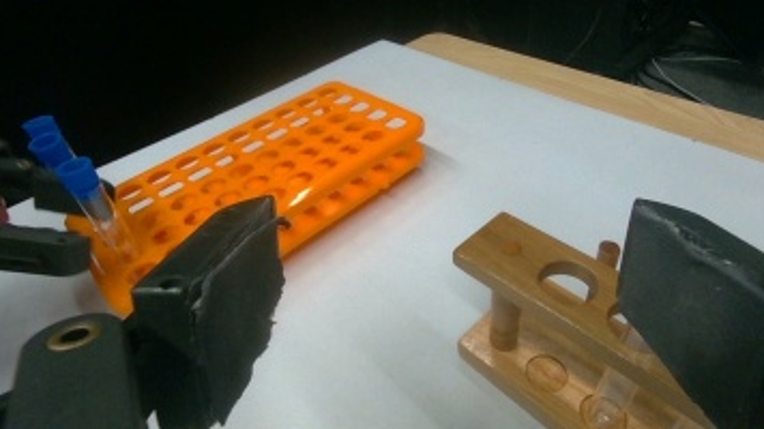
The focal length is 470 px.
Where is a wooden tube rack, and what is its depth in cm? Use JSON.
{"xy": [544, 346], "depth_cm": 23.9}
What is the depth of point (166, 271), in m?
0.066
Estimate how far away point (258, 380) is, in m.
0.261
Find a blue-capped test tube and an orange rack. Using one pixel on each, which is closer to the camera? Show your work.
Blue-capped test tube: pixel (76, 172), depth ≈ 23.9 cm
Orange rack: pixel (318, 153), depth ≈ 34.9 cm
Comparison: 23.9 < 34.9
Answer: blue-capped test tube
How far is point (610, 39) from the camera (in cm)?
147.9
